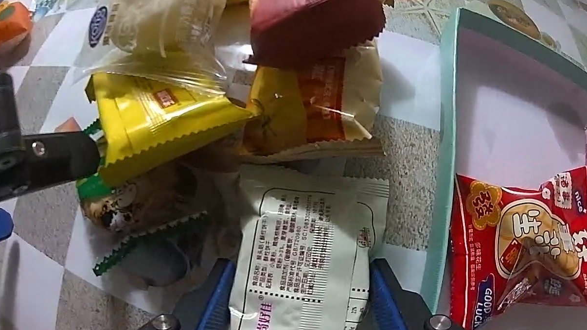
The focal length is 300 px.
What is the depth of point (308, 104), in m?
0.103
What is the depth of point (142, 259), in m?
0.127
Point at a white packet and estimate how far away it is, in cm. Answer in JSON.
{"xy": [305, 262], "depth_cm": 10.5}
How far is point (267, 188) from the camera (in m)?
0.117
